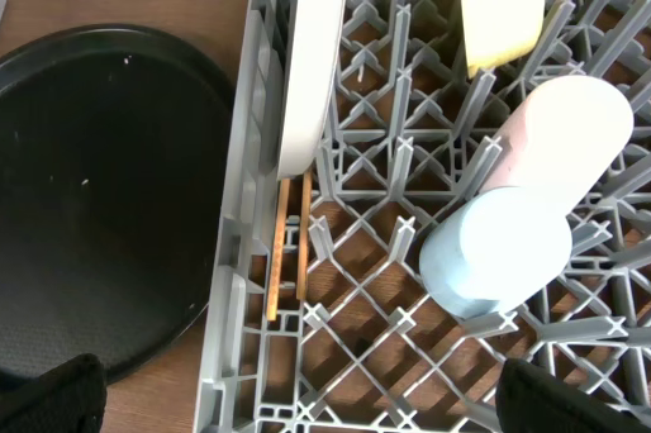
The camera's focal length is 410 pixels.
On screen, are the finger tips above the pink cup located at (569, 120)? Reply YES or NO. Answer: NO
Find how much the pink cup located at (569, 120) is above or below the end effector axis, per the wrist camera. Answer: 3.1 cm up
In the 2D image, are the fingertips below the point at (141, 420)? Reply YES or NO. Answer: NO
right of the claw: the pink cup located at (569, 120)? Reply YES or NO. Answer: YES
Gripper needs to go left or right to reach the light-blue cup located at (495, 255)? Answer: right
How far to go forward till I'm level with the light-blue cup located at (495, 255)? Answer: 12.0 cm
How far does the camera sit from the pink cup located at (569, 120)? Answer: 22.7 cm
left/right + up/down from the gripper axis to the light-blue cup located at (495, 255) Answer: 10.3 cm right, 3.2 cm down
